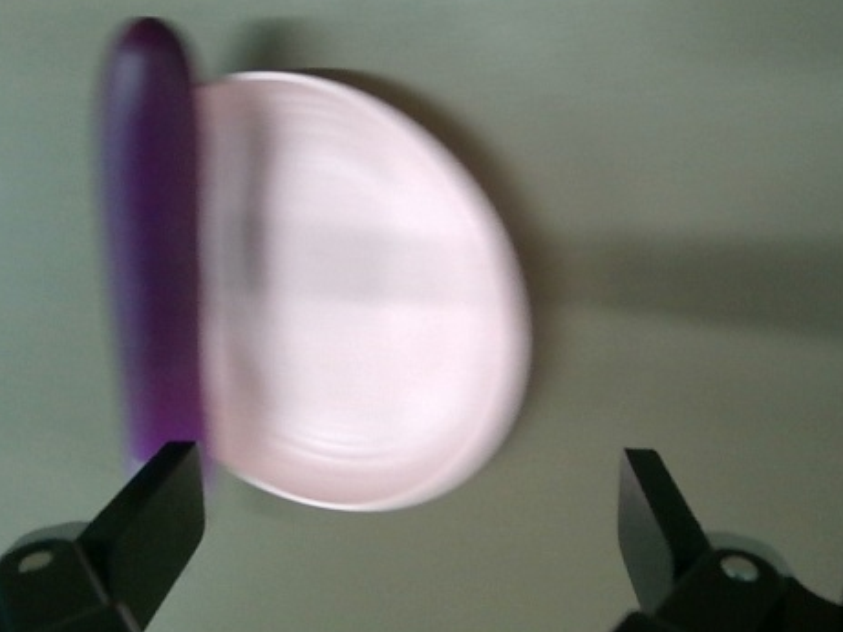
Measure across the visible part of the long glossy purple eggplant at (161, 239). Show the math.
Actual span ≈ 3.2 cm
Edge pixels: (106, 241), (196, 238)
Span in pixels = sqrt((196 - 106)^2 + (241 - 238)^2) = 90 px
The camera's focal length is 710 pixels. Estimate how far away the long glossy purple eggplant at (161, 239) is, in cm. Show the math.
Depth = focal length * actual span / span in pixels = 710 * 3.2 / 90 = 25.2 cm
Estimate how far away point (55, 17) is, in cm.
32.2
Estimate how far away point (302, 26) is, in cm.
28.2
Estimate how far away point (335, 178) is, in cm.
29.1
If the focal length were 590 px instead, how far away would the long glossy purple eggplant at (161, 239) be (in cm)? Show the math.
Depth = focal length * actual span / span in pixels = 590 * 3.2 / 90 = 21.0 cm
